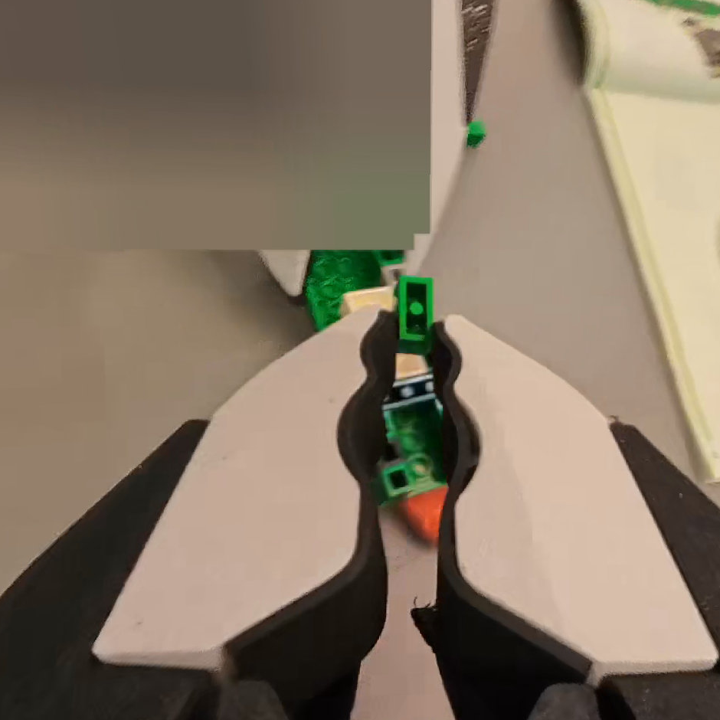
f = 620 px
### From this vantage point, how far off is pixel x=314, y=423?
approximately 9.5 cm

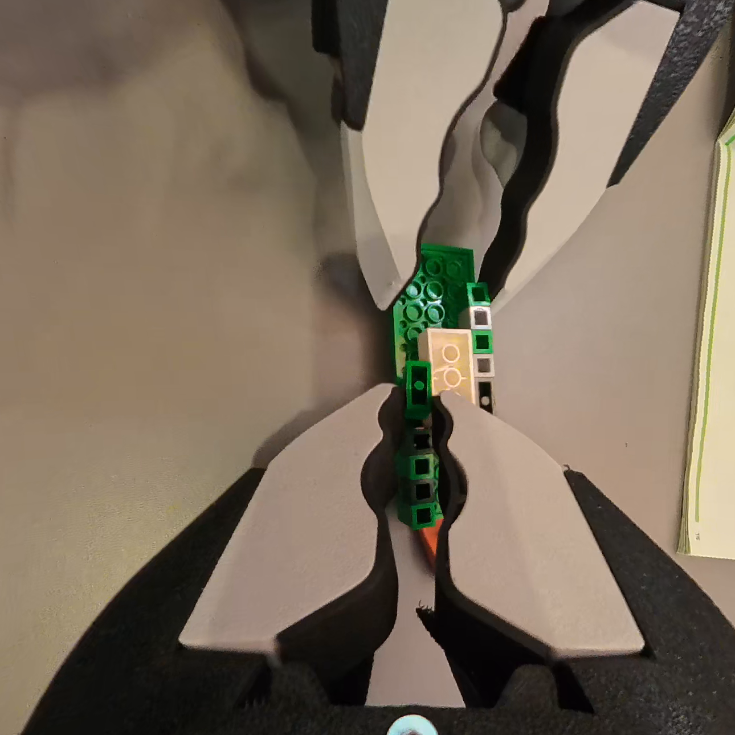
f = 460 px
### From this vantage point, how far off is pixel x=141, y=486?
approximately 14.9 cm

